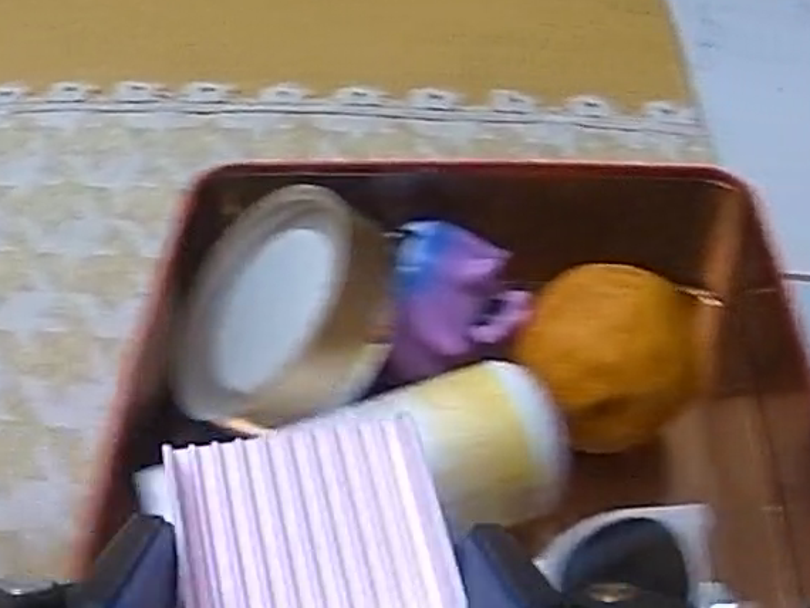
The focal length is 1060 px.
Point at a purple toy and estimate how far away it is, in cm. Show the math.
Pixel: (452, 306)
Edges: (394, 300), (530, 306)
Apparent size = √((530 - 394)² + (306 - 300)²) = 136 px
True size ≈ 4.1 cm
Depth = focal length · true size / apparent size = 1060 · 4.1 / 136 = 32.0 cm
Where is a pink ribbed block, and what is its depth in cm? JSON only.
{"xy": [317, 549], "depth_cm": 14.7}
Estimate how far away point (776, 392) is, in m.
0.289
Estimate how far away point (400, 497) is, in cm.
15.1
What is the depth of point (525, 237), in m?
0.348
